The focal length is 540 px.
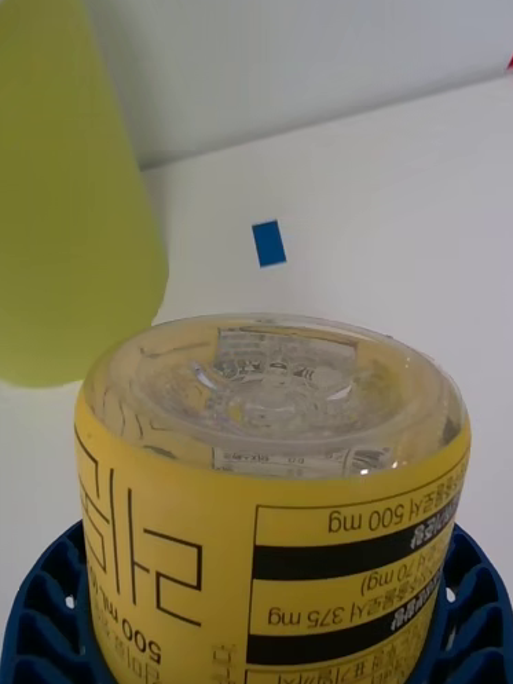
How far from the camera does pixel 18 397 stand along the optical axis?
35.7 cm

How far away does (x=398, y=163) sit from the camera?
403mm

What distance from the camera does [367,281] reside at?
36.2cm

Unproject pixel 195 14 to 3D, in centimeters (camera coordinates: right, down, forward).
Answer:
(-3.8, -20.7, 33.5)

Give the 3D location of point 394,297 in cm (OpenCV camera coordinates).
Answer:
(9.0, -2.9, 35.4)

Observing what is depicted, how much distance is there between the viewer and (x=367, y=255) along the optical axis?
0.37m

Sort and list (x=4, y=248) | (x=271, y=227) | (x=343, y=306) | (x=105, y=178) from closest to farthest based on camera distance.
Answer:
(x=4, y=248), (x=105, y=178), (x=343, y=306), (x=271, y=227)

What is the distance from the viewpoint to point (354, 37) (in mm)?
373

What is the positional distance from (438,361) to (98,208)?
214 mm

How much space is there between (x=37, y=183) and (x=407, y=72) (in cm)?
31.9

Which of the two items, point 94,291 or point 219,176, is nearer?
point 94,291

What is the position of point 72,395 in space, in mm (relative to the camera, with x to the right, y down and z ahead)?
(-120, 35, 353)

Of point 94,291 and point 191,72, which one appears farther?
point 191,72

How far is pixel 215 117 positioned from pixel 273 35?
0.246 ft

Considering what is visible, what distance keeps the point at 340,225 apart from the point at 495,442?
178 millimetres

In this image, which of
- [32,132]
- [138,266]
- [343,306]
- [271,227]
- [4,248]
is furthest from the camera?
[271,227]

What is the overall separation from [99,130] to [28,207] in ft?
0.17

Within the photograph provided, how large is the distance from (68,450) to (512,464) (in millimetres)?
261

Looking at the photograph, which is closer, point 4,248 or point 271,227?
point 4,248

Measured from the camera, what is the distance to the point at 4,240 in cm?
22.1

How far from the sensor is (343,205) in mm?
392

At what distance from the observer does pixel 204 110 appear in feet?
1.32

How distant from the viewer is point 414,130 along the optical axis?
0.41 metres
